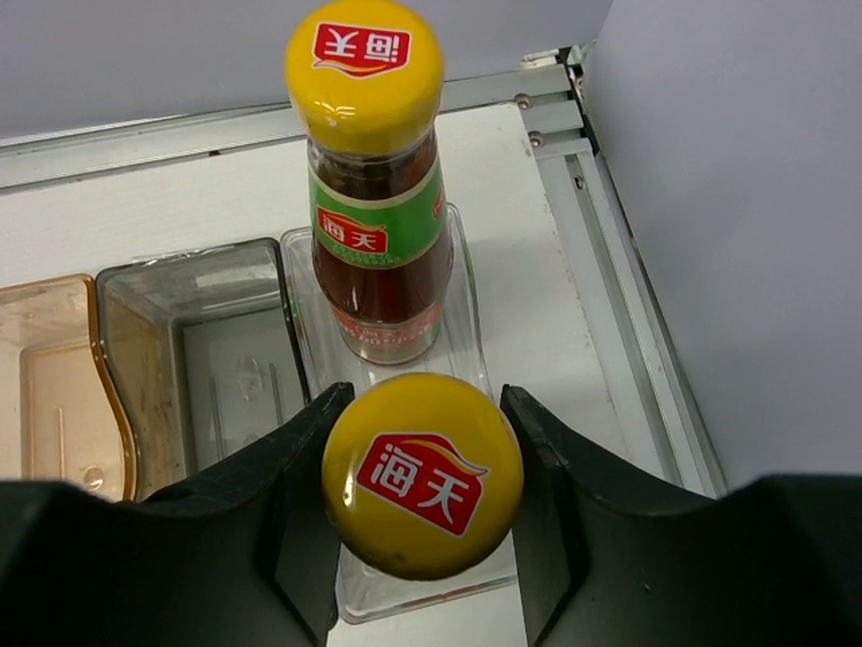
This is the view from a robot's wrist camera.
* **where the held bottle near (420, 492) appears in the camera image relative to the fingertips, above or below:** below
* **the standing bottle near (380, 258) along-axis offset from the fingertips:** 3.3 centimetres
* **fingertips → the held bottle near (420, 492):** 6.4 centimetres
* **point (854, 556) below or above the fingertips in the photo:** below
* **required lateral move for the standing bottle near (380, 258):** left
